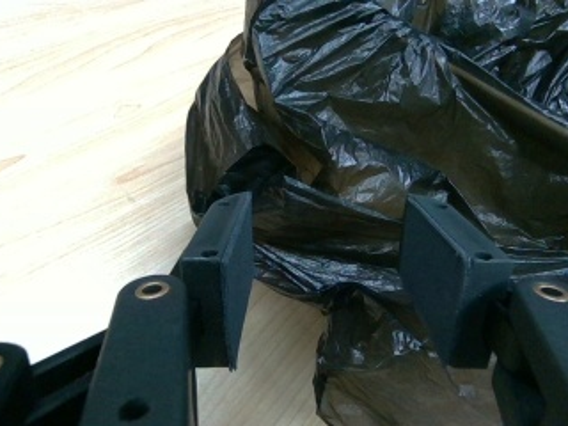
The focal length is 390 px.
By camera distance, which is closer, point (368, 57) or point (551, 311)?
point (551, 311)

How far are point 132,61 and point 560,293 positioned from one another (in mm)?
339

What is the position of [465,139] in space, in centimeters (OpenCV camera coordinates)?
(6.9, -2.8, 14.5)

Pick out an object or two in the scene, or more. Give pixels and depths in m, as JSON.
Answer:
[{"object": "crumpled black plastic bag", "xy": [449, 107], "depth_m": 0.139}]

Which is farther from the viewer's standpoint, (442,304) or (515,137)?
(515,137)

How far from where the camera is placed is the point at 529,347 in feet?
0.20

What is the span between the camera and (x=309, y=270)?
149 millimetres

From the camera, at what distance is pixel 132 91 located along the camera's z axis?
0.982 feet

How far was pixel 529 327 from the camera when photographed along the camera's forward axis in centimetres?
6.2

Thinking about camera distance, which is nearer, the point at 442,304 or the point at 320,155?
the point at 442,304

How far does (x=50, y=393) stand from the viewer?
0.06 metres

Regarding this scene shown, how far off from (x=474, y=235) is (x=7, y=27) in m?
0.40

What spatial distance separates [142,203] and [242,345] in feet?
0.35

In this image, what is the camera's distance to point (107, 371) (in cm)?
5.4

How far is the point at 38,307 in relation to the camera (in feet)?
0.64

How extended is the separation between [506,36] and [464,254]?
5.84 inches

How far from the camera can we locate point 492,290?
0.241 ft

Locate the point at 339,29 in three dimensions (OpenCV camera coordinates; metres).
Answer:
(0.022, -0.071, 0.148)
